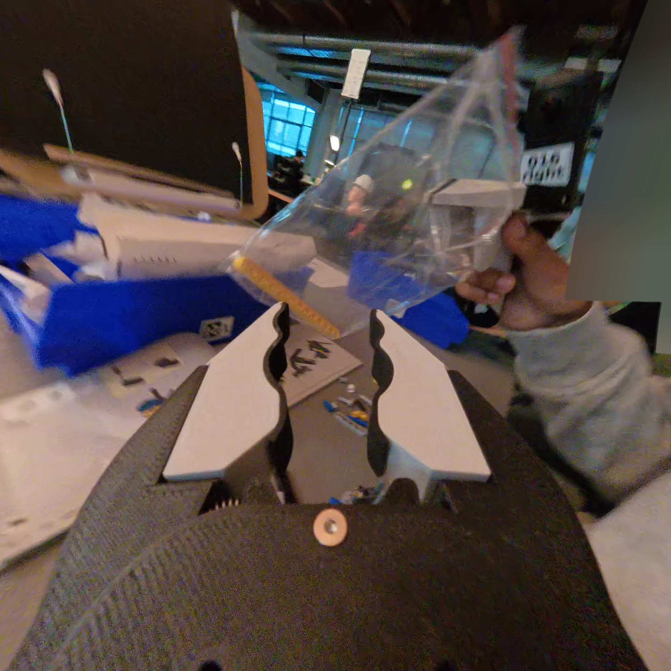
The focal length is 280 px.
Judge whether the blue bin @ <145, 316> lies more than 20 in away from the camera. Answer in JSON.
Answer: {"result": false}
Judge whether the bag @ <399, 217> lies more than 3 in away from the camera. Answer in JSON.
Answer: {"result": true}
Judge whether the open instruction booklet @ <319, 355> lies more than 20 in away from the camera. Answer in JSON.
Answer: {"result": false}
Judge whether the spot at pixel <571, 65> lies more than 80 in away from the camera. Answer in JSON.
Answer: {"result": true}
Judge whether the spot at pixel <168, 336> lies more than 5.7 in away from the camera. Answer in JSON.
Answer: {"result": true}
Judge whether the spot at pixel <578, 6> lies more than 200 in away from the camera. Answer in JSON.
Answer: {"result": false}
